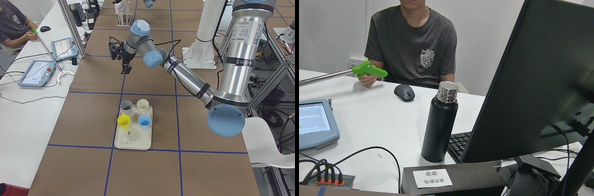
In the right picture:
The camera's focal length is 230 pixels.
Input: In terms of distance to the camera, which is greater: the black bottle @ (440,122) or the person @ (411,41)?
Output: The person.
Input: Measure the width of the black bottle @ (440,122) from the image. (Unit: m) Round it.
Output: 0.07 m.
